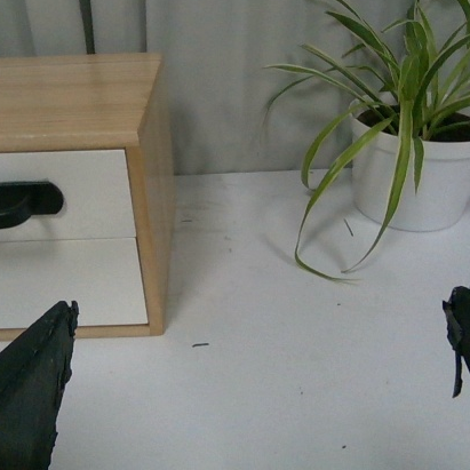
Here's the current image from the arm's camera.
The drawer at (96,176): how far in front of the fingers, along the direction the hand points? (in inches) approx. 9.0 in
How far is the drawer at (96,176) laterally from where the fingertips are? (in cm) 9.0 cm to the left
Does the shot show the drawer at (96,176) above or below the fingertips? above
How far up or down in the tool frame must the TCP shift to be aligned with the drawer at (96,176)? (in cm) 8.5 cm down
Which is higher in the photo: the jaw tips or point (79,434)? the jaw tips
